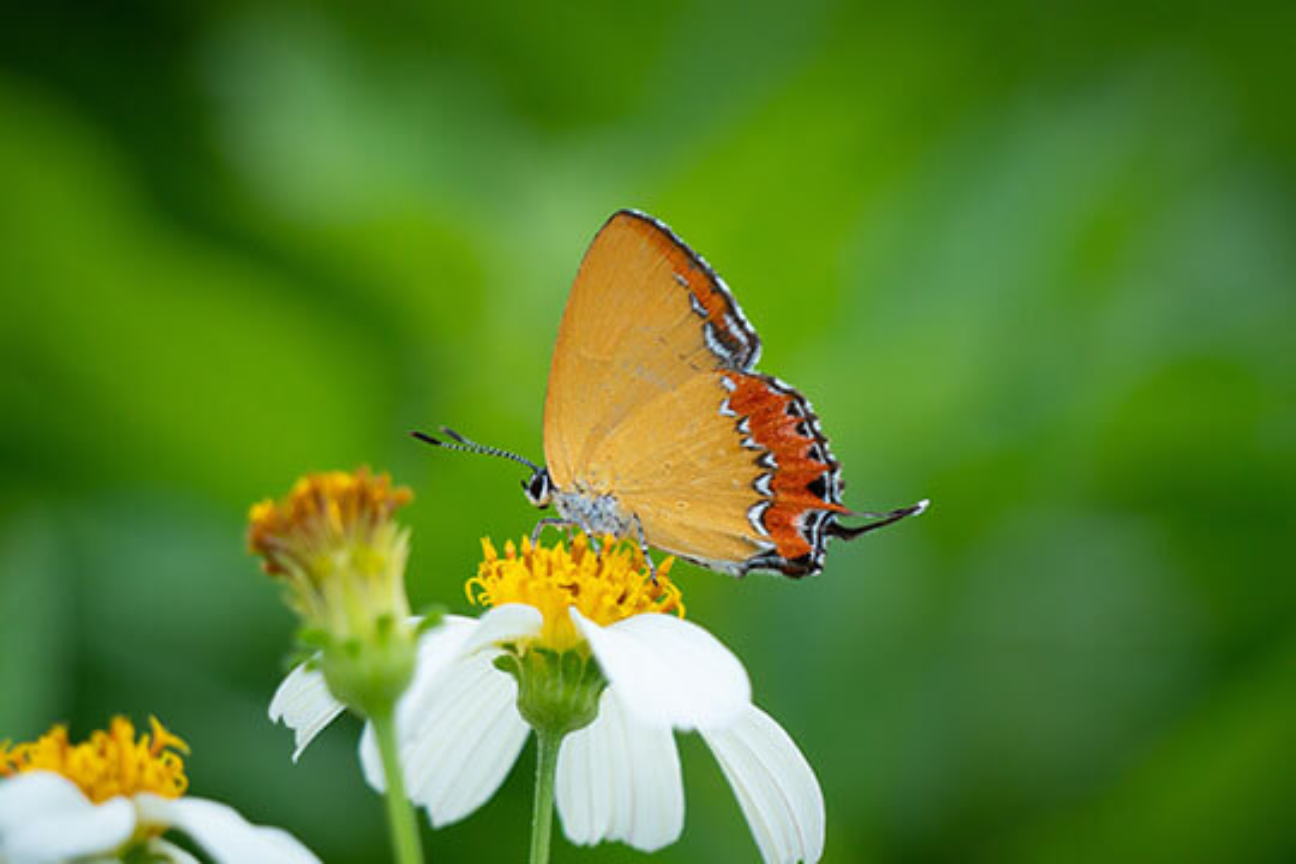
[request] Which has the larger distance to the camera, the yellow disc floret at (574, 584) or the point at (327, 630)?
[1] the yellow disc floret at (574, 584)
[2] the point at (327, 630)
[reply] [1]
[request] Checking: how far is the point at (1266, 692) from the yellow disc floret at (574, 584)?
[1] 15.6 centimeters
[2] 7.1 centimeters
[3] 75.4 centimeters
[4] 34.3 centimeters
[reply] [2]
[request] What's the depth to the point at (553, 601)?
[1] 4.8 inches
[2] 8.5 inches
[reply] [1]
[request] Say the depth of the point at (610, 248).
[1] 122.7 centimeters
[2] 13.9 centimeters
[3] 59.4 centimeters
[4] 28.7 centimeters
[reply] [2]
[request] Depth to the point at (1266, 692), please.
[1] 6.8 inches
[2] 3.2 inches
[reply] [1]
